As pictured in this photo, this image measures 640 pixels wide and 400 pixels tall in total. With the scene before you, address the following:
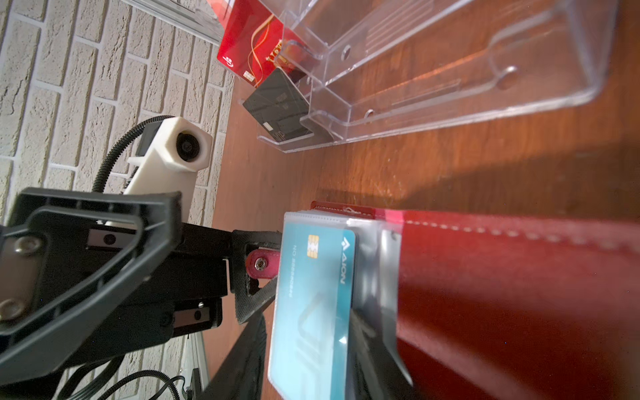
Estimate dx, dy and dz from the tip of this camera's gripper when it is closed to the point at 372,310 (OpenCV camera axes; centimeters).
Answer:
(2.9, -0.5, 0.1)

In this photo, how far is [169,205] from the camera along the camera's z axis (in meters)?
0.07

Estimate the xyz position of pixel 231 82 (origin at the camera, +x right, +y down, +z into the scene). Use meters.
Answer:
(-0.225, -0.313, 0.673)

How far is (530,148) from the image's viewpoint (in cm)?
6.7

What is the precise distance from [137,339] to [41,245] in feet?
0.20

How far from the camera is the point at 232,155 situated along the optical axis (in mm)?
468

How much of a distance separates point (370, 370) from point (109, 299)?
0.09m

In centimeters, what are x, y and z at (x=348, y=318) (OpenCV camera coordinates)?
(1.8, 4.9, 9.5)

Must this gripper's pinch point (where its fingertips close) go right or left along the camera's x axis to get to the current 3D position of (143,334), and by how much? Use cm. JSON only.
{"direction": "left", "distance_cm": 8.4}

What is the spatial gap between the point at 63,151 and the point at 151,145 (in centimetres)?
54.4

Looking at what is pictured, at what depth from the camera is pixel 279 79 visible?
13.5 centimetres

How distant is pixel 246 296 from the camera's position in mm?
167

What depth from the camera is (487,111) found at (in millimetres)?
76

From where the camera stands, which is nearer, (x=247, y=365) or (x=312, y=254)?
(x=247, y=365)

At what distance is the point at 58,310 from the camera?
2.84 inches

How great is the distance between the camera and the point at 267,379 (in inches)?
7.38

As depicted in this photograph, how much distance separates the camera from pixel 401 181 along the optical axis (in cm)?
10.3

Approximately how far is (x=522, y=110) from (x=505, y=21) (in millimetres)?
31

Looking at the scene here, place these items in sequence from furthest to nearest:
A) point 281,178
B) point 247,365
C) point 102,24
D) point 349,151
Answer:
point 102,24 > point 281,178 > point 349,151 > point 247,365

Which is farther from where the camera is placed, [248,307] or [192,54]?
[192,54]

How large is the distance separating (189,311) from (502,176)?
0.604ft

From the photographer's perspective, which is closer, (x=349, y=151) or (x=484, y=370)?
(x=484, y=370)

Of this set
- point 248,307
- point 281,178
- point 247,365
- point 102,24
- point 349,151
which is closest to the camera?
point 247,365

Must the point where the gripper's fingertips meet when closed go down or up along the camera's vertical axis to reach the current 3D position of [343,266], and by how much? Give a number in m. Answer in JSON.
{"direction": "up", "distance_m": 0.021}

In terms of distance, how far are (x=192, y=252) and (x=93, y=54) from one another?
64.2cm

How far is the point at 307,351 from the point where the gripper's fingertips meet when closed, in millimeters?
22

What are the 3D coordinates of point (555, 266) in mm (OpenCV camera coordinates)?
(66, 18, 60)
